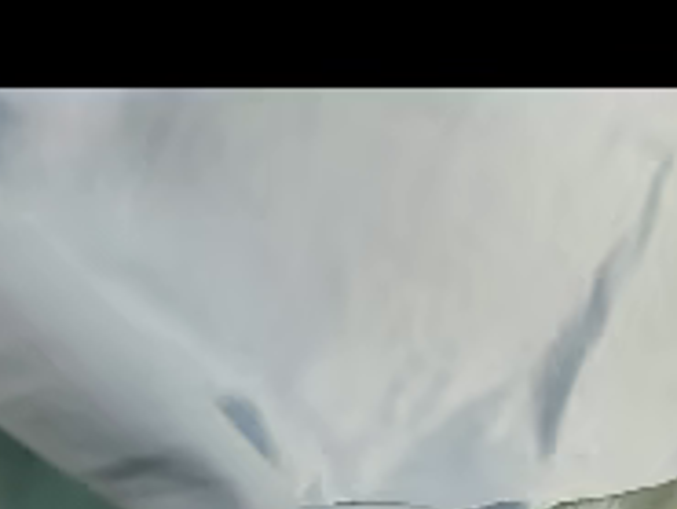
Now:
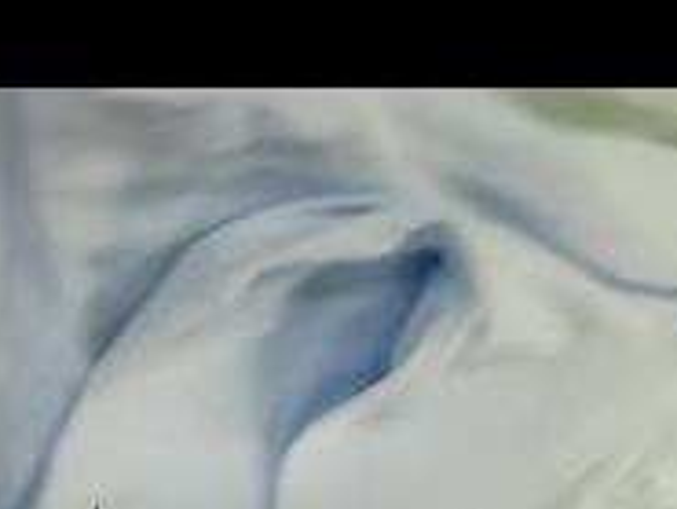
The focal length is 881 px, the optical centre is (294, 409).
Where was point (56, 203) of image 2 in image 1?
out of view
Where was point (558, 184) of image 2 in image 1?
out of view
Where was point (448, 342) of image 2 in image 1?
out of view
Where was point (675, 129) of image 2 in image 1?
out of view
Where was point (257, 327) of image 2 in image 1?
out of view
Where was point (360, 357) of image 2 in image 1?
out of view
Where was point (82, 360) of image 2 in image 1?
out of view
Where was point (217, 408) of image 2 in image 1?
out of view
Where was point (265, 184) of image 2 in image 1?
out of view
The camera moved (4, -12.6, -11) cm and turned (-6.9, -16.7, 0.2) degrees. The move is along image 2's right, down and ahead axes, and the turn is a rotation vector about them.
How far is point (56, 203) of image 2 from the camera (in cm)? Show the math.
In image 1: out of view, so can't triangulate
Depth ≈ 19.1 cm
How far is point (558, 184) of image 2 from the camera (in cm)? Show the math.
In image 1: out of view, so can't triangulate
Depth ≈ 27.5 cm
